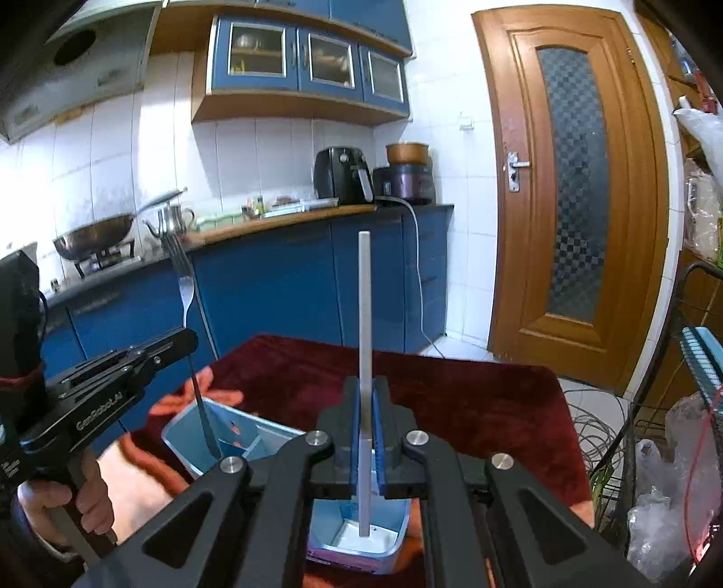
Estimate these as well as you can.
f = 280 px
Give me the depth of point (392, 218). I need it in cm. 108
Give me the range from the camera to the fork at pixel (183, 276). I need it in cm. 18
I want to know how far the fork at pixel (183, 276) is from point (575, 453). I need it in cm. 42
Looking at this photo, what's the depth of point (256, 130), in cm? 102
